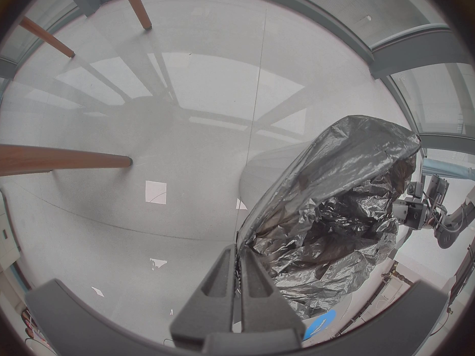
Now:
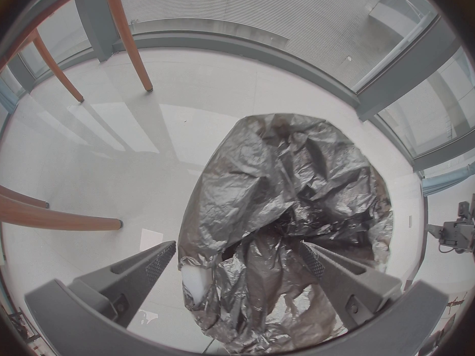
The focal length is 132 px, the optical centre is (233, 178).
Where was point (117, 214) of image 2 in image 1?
[124, 157]
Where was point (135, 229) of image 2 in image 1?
[144, 168]
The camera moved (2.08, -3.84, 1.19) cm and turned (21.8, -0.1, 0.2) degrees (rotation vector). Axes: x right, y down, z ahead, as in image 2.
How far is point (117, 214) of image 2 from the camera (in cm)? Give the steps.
Same point in image 1: (124, 157)
Lens distortion: too large to triangulate
Depth ≈ 25.0 cm
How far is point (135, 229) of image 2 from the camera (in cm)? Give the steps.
Same point in image 1: (144, 168)
Lens distortion: too large to triangulate
Depth ≈ 25.3 cm
